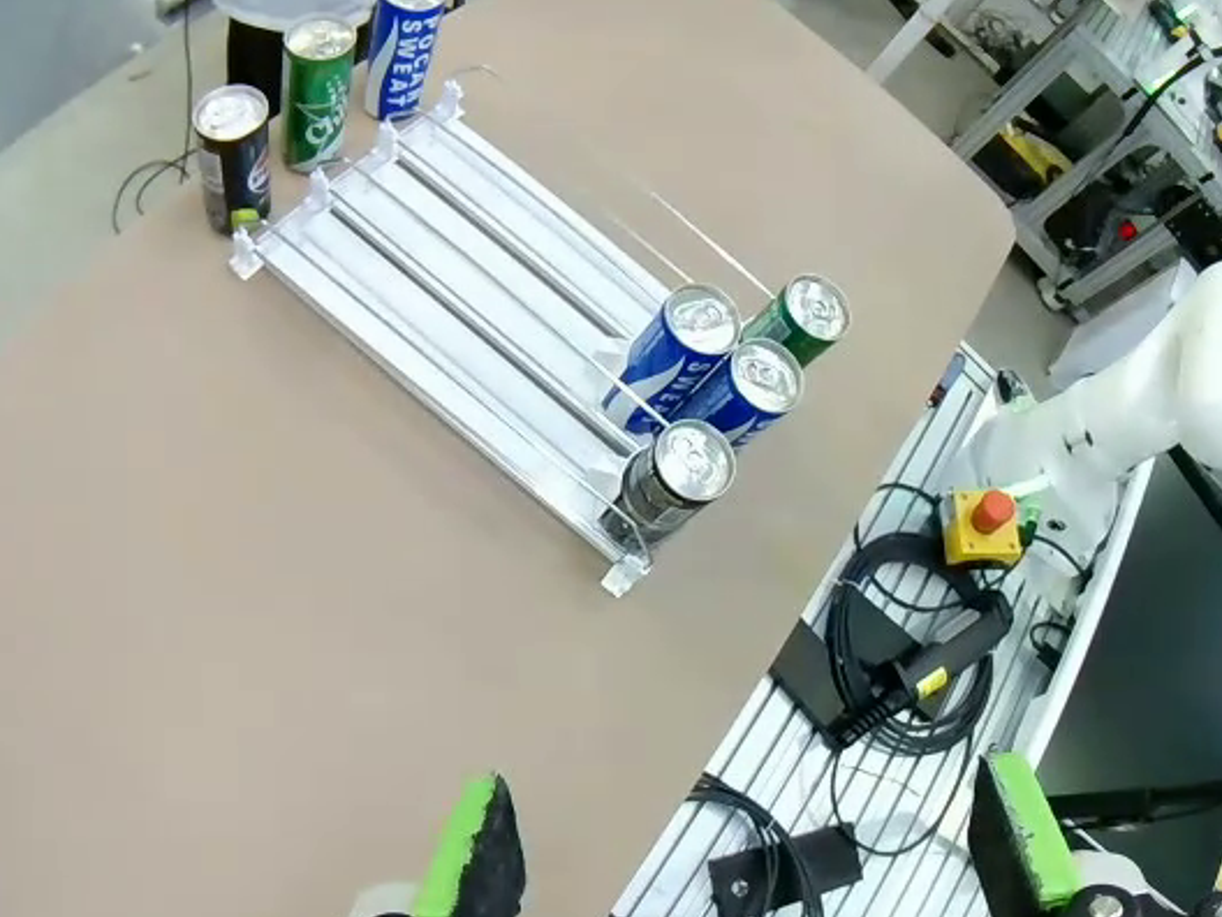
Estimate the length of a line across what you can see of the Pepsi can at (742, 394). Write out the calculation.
Real size ≈ 4.6 cm
Endpoints: (718, 371), (772, 422)
Size in pixels = √((772 - 718)² + (422 - 371)²) = 74 px
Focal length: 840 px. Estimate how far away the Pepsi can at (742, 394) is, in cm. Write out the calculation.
Depth = focal length × real size / size in pixels = 840 × 4.6 / 74 = 52.2 cm
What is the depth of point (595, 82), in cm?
71.2
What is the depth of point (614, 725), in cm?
57.0
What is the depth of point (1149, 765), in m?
0.87
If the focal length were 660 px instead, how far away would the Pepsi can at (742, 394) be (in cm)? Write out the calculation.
Depth = focal length × real size / size in pixels = 660 × 4.6 / 74 = 41.0 cm
